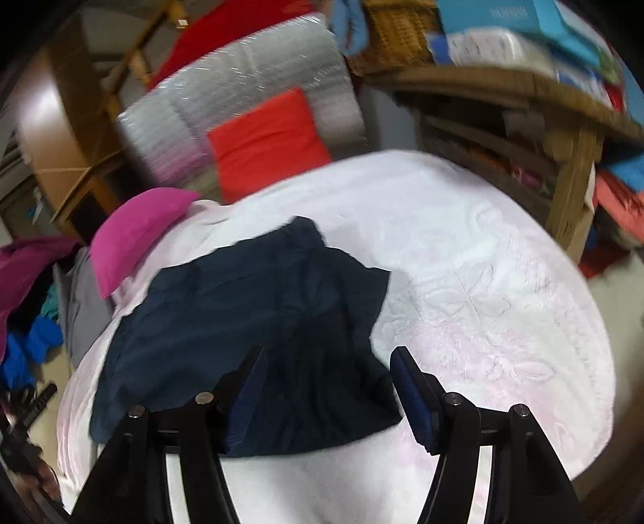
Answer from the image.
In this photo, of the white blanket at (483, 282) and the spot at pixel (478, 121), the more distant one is the spot at pixel (478, 121).
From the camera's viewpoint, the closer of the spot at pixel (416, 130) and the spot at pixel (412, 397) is the spot at pixel (412, 397).
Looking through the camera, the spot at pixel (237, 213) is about 65.7 centimetres away.
